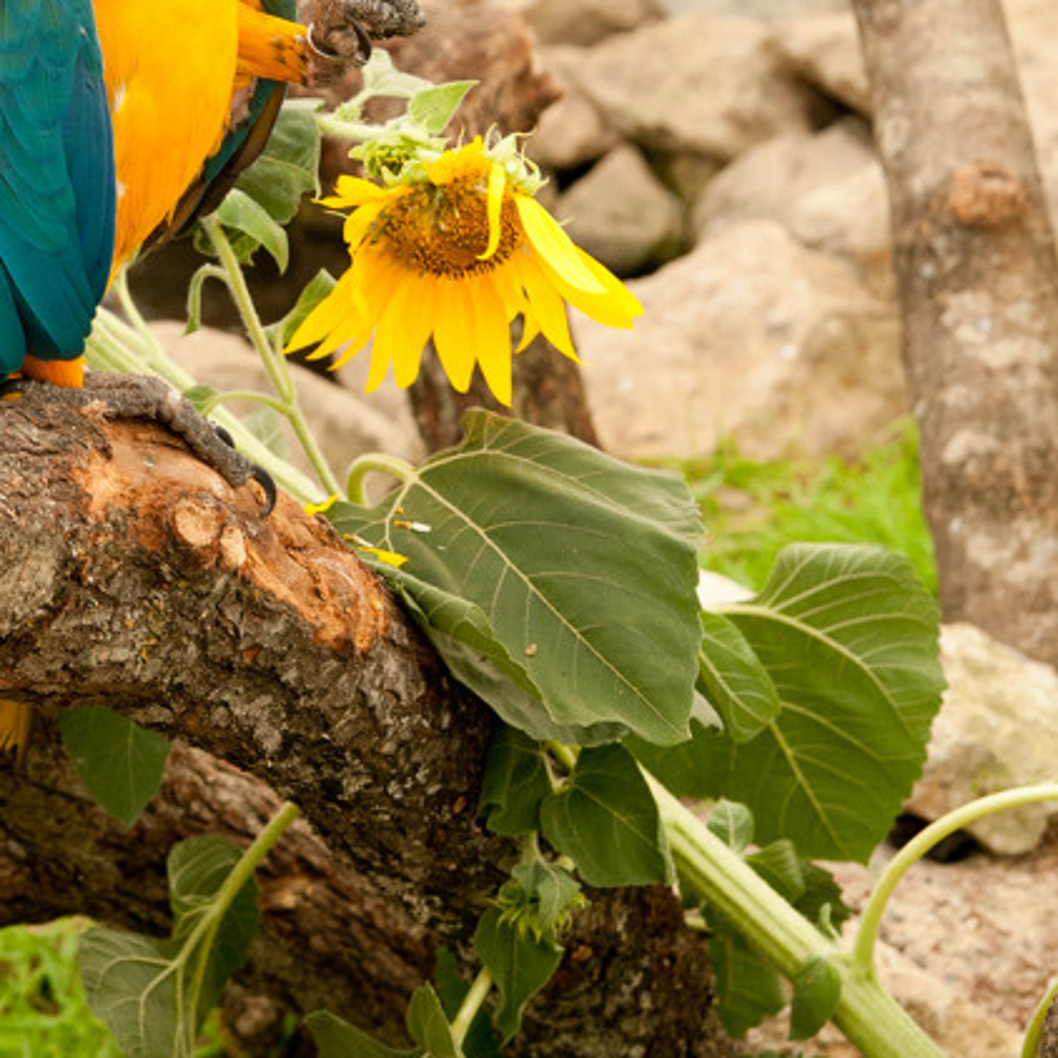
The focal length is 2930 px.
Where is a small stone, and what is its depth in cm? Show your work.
Location: (698, 86)
Edges: (582, 73), (821, 104)
Apparent size = √((821 − 582)² + (104 − 73)²) = 241 px
Physical size ≈ 23.7 cm
Distance from the camera = focal length × physical size / apparent size = 2930 × 23.7 / 241 = 288.1 cm
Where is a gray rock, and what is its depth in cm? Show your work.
Location: (748, 354)
Edges: (587, 369), (898, 342)
Apparent size = √((898 − 587)² + (369 − 342)²) = 312 px
Physical size ≈ 25.0 cm
Distance from the camera = focal length × physical size / apparent size = 2930 × 25.0 / 312 = 234.8 cm
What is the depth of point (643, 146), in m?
2.929
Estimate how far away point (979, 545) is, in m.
1.602
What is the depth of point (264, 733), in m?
1.018
